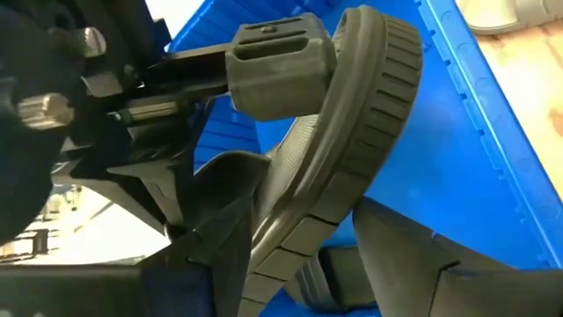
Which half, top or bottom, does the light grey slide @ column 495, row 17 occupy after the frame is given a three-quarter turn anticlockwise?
bottom
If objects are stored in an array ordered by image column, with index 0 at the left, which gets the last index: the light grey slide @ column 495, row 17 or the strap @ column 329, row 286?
the light grey slide
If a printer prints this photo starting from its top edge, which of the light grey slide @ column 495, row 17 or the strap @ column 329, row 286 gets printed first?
the light grey slide
